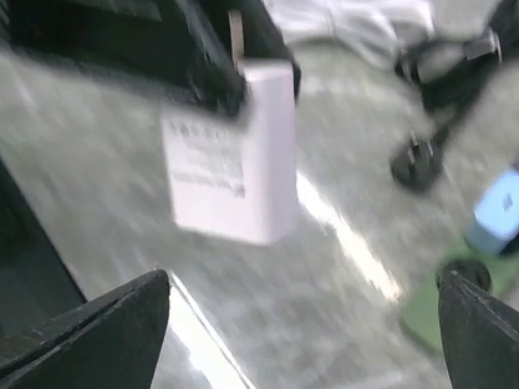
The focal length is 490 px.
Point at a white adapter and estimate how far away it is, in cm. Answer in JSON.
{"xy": [232, 170], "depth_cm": 16.3}
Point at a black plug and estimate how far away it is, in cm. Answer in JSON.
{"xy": [417, 162], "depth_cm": 37.9}
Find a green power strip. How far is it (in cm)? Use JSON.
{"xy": [421, 312], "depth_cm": 33.2}
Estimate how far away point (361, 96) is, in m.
0.429
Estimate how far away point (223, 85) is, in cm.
14.5
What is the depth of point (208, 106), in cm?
14.9
